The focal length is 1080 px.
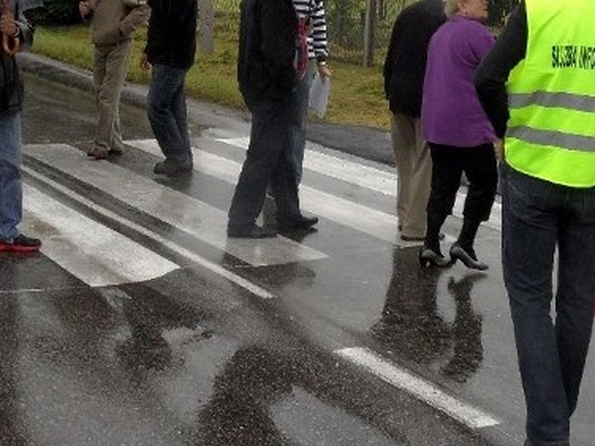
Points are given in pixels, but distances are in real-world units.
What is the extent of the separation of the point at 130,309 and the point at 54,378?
98 cm

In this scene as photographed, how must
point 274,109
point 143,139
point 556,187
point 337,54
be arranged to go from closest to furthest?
point 556,187 < point 274,109 < point 143,139 < point 337,54

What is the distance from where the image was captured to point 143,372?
4.84 meters

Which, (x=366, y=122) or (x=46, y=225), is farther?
(x=366, y=122)

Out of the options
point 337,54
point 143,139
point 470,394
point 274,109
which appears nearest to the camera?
point 470,394

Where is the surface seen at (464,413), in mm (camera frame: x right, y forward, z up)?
(695, 4578, -792)

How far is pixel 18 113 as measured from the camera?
20.9 ft

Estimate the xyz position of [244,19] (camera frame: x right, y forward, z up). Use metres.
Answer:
(-0.34, 6.84, 1.30)

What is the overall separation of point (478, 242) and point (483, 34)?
5.75ft

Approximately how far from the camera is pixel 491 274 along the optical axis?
6.71m

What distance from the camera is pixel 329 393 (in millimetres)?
4708

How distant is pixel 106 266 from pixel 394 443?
2644mm

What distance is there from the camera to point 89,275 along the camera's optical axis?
6161 millimetres

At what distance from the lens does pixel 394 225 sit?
25.6 ft

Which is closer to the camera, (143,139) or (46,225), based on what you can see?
(46,225)

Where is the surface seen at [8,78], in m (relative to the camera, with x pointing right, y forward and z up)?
(-1.65, 6.12, 0.83)

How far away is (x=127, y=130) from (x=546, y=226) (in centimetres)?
774

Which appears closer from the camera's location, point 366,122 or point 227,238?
point 227,238

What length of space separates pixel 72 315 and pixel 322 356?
1324 millimetres

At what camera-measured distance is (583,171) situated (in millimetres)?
3777

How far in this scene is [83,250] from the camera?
6637 mm

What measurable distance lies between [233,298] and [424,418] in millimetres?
1713

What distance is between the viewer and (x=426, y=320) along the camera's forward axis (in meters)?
5.77
